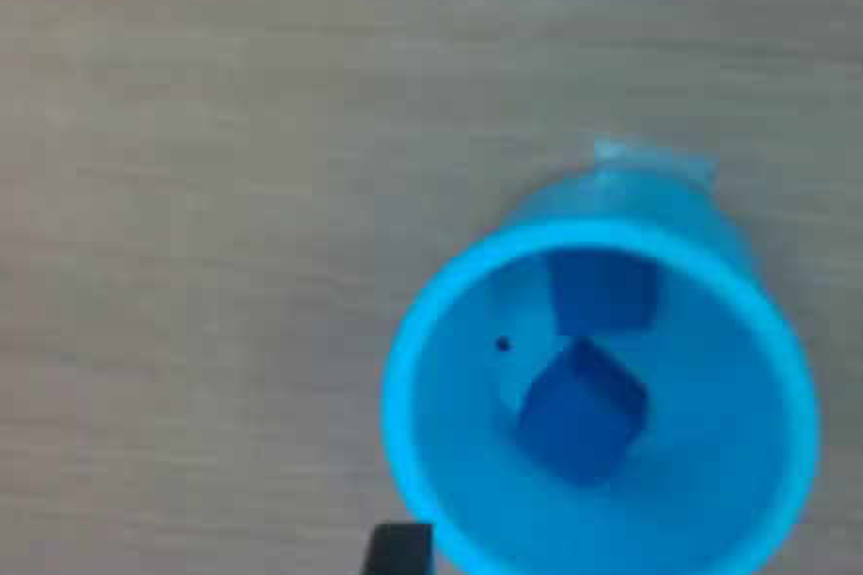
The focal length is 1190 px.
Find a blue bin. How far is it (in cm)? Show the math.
Position in the image: (412, 415)
Endpoints: (385, 370), (809, 370)
Span in pixels = 809 − 385 = 424 px
Physical span ≈ 9.7 cm
Depth = focal length × physical span / span in pixels = 1190 × 9.7 / 424 = 27.2 cm
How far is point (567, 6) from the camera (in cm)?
32.6
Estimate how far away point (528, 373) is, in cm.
34.6
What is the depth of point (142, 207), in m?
0.359
